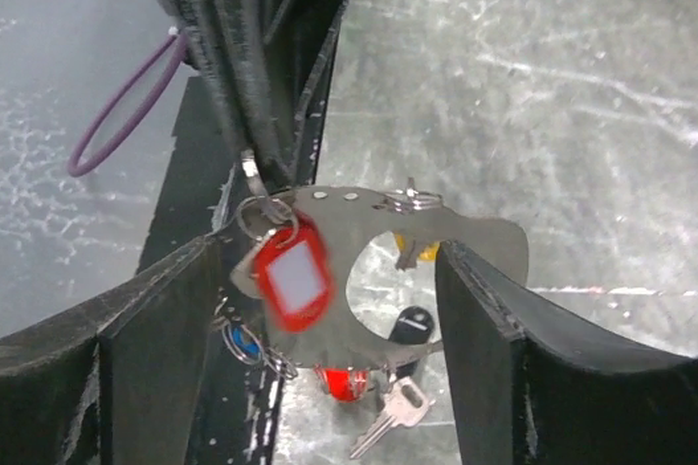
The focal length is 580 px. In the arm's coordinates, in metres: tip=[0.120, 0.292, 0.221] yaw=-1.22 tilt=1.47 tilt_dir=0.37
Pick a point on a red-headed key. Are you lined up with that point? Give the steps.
Red-headed key: pixel (290, 262)
Going straight down, the gripper lands at: (408, 423)
Offset right in the image ≈ -0.013 m
Offset up in the image ≈ 0.004 m
Image right, in the arm's axes = (cos(yaw), sin(yaw)) = (cos(-1.22), sin(-1.22)) = (0.344, -0.939)
Image up, in the arm's axes = (-sin(yaw), cos(yaw)) = (0.939, 0.344)
Move = offset right * image right + offset up * image up = -0.013 * (0.344, -0.939) + 0.004 * (0.939, 0.344) = (-0.001, 0.014) m
Target = tip + move = (0.120, 0.292) + (-0.001, 0.014) = (0.119, 0.306) m
Distance to move = sqrt((-0.001)^2 + 0.014^2) = 0.014 m
Lined up (within 0.02 m)? 0.014 < 0.02, so yes
